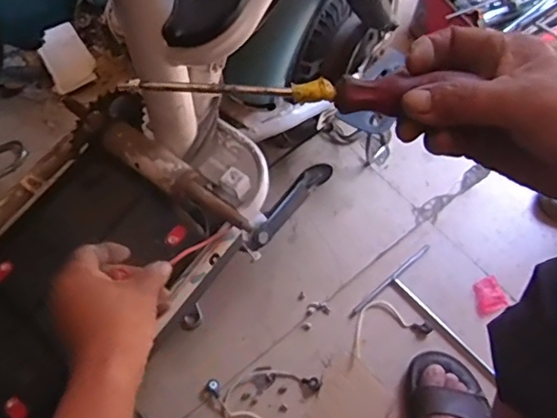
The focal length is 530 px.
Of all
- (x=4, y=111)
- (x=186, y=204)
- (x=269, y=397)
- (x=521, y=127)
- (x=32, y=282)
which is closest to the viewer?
(x=521, y=127)

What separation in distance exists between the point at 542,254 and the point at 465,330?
0.20m

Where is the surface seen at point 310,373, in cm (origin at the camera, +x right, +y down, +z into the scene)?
(5.0, 25.3, 81.5)

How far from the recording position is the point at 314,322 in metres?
0.86

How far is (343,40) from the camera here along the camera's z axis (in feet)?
2.48

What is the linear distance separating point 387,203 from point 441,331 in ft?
0.84

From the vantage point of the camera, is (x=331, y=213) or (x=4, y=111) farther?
(x=4, y=111)

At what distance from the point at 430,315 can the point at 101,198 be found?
553mm

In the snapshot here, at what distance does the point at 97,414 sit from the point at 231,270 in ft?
1.80

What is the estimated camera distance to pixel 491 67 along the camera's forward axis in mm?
327

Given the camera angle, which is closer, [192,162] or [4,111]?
[192,162]

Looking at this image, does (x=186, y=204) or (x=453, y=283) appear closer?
(x=186, y=204)

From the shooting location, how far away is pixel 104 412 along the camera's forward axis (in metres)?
0.35

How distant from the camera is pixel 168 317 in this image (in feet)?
1.84

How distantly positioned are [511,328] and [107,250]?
0.36 m

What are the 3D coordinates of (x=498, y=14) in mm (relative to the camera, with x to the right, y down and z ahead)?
(430, -381, 1031)

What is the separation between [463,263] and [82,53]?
87.6cm

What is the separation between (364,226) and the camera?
962mm

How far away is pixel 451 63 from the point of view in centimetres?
34.2

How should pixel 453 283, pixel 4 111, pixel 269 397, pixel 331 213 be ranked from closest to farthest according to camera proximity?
pixel 269 397, pixel 453 283, pixel 331 213, pixel 4 111

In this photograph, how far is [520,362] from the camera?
1.431 feet

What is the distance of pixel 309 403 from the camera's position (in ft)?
2.60

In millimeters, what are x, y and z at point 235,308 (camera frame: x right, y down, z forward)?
(-70, 163, 870)
